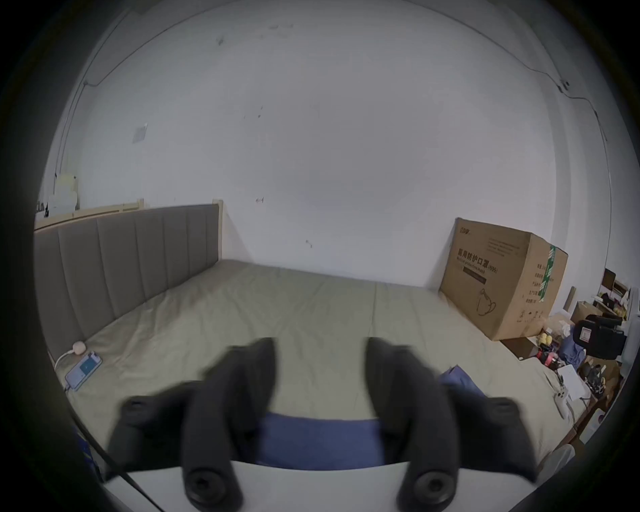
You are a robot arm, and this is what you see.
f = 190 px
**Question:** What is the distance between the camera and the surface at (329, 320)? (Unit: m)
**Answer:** 0.676 m

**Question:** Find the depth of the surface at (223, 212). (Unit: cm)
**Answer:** 111.4 cm

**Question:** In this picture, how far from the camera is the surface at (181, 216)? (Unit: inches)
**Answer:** 29.0 in

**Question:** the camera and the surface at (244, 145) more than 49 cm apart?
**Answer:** Yes

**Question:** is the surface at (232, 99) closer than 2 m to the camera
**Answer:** Yes

